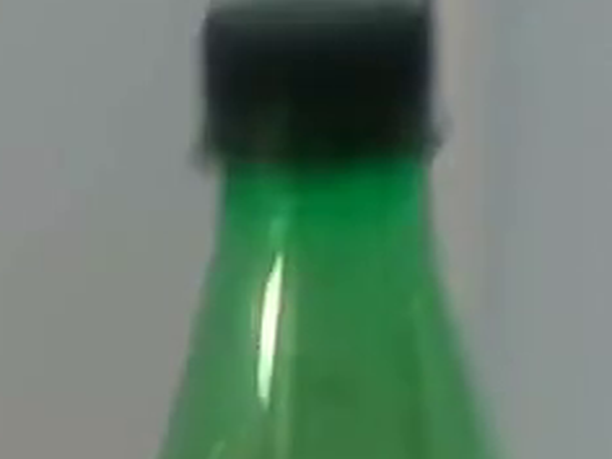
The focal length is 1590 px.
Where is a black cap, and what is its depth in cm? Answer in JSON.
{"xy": [317, 73], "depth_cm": 18.6}
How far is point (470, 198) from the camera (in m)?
0.441
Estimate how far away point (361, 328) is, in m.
0.201
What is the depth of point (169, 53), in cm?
37.9
